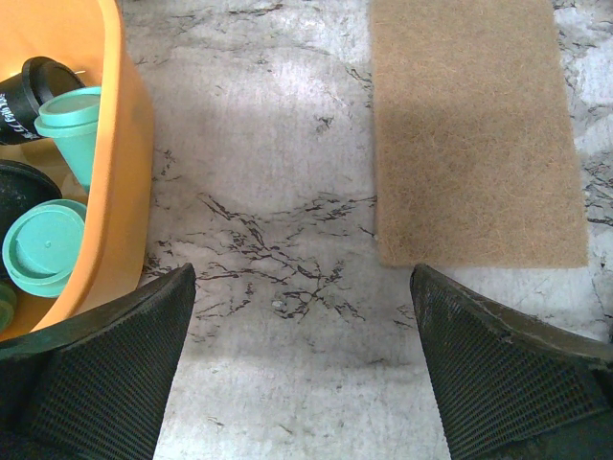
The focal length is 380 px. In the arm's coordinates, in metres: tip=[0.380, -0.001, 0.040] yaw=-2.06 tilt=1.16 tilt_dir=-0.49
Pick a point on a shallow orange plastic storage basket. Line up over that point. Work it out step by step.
Shallow orange plastic storage basket: at (75, 33)
Going straight down, the gripper lands at: (296, 287)
Offset right in the image ≈ -0.102 m
Offset up in the image ≈ 0.113 m
Image right, in the arm's axes = (cos(yaw), sin(yaw)) = (cos(-2.06), sin(-2.06)) = (-0.470, -0.883)
Image up, in the arm's axes = (-sin(yaw), cos(yaw)) = (0.883, -0.470)
Move = offset right × image right + offset up × image up = -0.102 × (-0.470, -0.883) + 0.113 × (0.883, -0.470) = (0.148, 0.037) m
New position = tip + move = (0.380, -0.001) + (0.148, 0.037) = (0.528, 0.036) m
Distance to move = √(0.148² + 0.037²) = 0.153 m
Lined up before moving (within 0.02 m)? 0.153 ≥ 0.02, so no
